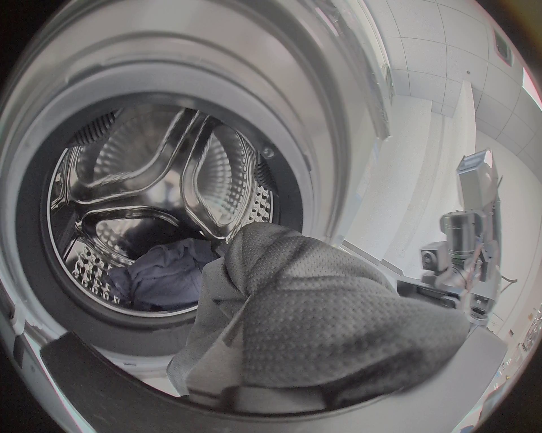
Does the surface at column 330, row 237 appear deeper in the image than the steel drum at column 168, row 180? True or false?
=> False
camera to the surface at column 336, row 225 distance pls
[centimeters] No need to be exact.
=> ~23 centimeters
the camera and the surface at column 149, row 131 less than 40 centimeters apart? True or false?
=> True
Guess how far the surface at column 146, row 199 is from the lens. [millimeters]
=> ~271 millimeters
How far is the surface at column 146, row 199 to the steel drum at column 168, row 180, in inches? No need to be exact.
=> ~3 inches
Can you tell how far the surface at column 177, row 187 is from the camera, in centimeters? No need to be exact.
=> ~30 centimeters
